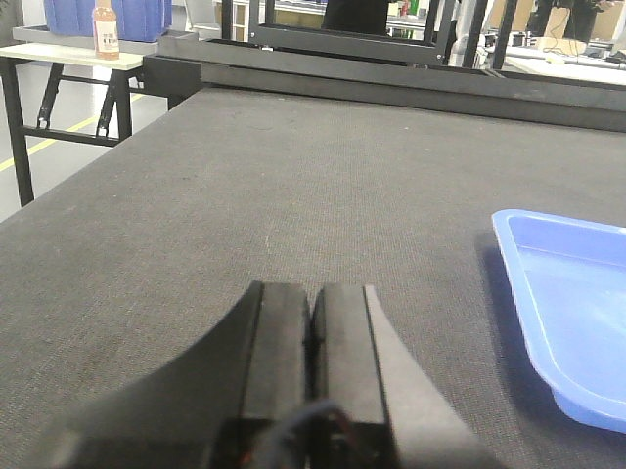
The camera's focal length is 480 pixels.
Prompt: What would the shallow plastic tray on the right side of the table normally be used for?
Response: It is normally used for holding or carrying small items.

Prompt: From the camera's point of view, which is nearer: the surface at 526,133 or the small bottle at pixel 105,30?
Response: The surface at 526,133.

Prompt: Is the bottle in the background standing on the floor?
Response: No, the bottle is standing on a small table or bench, not on the floor.

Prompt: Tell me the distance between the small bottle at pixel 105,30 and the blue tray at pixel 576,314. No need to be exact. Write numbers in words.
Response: One thousand two hundred ninety-six millimetres.

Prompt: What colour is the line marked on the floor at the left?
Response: Yellow

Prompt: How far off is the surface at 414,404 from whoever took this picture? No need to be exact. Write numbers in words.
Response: Seventy-four millimetres.

